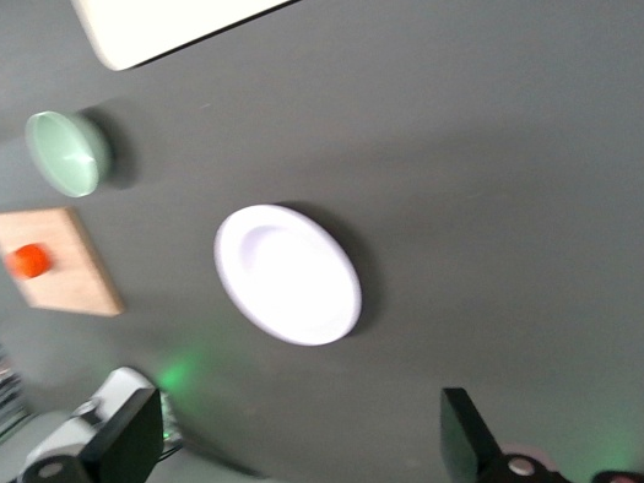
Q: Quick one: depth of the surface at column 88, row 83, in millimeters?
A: 696 millimeters
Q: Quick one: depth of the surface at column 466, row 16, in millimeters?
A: 414 millimeters
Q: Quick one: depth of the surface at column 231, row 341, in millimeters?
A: 841 millimeters
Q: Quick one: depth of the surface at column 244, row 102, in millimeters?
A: 576 millimeters
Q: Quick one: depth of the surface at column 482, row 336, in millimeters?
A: 570 millimeters
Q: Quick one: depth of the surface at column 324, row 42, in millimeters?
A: 489 millimeters
